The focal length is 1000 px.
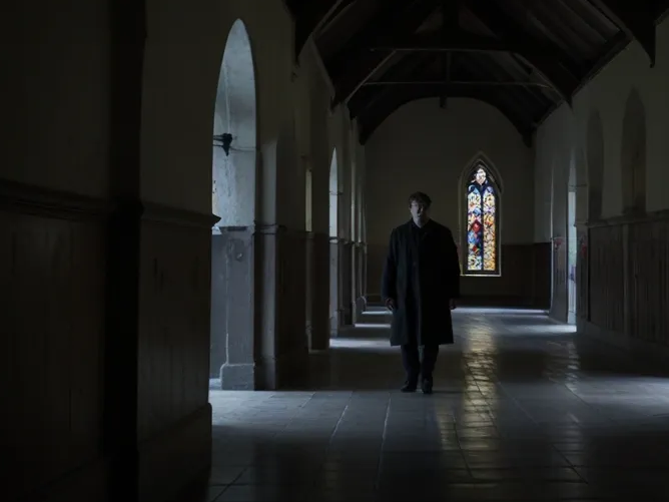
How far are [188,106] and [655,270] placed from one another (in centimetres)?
728

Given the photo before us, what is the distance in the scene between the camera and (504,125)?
24059 mm

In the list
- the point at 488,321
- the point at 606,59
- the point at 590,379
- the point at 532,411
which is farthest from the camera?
the point at 488,321

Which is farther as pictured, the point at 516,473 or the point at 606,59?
the point at 606,59

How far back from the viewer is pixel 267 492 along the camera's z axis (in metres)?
4.59

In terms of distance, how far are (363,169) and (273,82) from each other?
14.4m

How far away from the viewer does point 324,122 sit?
1356 centimetres

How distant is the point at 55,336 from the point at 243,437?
271cm

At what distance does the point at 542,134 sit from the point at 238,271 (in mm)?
14890

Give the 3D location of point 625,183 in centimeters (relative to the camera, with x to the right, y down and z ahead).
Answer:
(360, -83, 1237)

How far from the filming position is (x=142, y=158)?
4.18m

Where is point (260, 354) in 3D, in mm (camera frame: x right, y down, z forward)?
(-616, 863, 8396)

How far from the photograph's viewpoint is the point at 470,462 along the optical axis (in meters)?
5.26

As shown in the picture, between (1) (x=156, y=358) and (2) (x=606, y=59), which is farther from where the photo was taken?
(2) (x=606, y=59)

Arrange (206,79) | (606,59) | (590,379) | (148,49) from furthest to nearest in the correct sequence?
(606,59), (590,379), (206,79), (148,49)

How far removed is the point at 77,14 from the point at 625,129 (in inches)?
386

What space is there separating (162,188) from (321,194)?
25.9 feet

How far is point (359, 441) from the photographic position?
19.3ft

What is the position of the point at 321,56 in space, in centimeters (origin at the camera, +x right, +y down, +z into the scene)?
(-17, -265, 1368)

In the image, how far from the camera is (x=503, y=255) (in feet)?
80.1

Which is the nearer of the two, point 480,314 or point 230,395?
point 230,395

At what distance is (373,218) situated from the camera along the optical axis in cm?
2409

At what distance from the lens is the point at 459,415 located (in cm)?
687
